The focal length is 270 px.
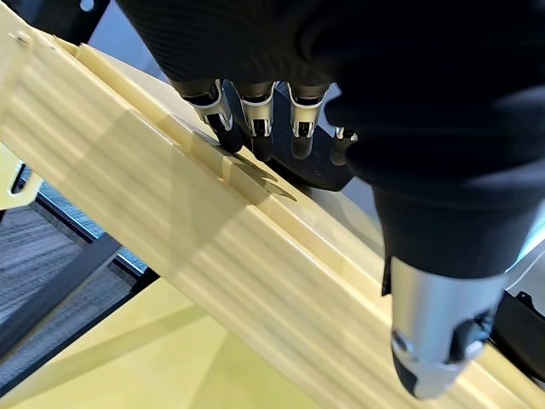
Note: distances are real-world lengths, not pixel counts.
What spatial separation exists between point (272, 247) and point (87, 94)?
0.091 meters

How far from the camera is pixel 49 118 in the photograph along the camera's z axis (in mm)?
103

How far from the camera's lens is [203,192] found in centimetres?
10.2

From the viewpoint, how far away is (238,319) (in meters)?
0.108

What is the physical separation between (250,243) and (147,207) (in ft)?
0.141

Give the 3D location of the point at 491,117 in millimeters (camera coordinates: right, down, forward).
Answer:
(33, -16, 41)

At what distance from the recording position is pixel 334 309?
0.104m

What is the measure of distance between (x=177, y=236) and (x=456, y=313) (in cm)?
9.3

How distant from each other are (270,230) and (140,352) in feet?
1.346

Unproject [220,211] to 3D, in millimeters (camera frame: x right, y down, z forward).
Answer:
(-22, -3, 103)

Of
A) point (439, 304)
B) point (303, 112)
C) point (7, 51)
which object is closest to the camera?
point (439, 304)

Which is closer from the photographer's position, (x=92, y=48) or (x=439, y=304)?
(x=439, y=304)

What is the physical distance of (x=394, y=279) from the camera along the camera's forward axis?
0.223ft

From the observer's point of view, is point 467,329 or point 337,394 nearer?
point 467,329

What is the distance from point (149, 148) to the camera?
102 mm

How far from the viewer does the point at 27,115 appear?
0.103 m

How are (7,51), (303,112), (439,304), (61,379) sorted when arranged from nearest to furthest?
1. (439,304)
2. (7,51)
3. (303,112)
4. (61,379)

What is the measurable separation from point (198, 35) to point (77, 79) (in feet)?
0.218

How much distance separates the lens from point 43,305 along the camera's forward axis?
293 millimetres

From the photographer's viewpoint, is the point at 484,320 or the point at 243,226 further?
the point at 243,226

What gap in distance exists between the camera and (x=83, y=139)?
0.339 feet

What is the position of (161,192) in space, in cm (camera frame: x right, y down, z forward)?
(-4.6, -1.1, 10.4)

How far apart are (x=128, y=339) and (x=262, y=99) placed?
431mm
